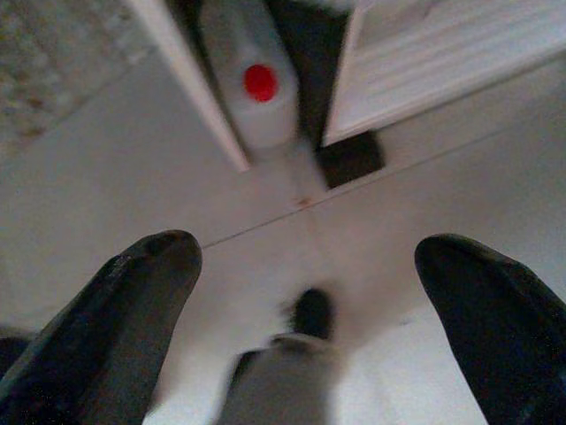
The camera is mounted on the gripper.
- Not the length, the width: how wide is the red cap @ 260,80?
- 37 mm
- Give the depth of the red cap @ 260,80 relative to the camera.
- 398 mm
